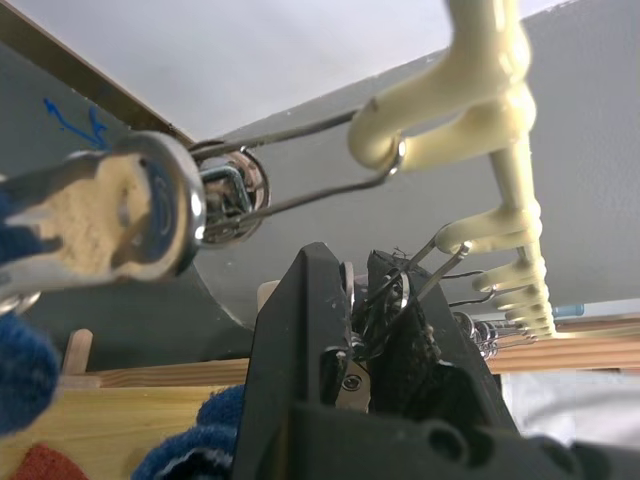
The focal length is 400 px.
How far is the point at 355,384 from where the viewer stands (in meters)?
0.080

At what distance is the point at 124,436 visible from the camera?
0.281 m

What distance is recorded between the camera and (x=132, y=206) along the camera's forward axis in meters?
0.101

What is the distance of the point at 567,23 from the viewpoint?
59.3 cm

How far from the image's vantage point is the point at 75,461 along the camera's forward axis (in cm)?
25.3

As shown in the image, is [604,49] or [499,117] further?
[604,49]

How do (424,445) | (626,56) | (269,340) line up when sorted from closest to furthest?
1. (424,445)
2. (269,340)
3. (626,56)

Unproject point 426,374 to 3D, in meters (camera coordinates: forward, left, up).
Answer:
(0.066, -0.018, -0.023)

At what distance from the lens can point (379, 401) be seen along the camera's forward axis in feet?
0.244

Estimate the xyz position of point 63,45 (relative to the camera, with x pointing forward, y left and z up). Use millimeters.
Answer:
(758, 509, 387)

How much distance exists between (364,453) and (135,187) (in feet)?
0.256

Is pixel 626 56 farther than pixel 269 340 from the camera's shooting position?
Yes

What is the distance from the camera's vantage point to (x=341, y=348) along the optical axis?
66 mm

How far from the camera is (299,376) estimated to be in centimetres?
6.5

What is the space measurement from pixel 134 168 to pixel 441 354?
78 mm

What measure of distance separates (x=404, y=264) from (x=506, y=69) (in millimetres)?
41

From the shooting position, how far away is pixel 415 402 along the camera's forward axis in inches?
2.67

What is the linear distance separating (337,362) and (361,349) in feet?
0.048

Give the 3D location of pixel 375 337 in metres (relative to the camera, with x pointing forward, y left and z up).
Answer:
(0.078, -0.011, -0.019)

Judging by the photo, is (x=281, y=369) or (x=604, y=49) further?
(x=604, y=49)

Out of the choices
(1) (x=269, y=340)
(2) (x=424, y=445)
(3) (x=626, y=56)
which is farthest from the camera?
(3) (x=626, y=56)

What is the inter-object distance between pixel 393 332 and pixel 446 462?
0.030 metres
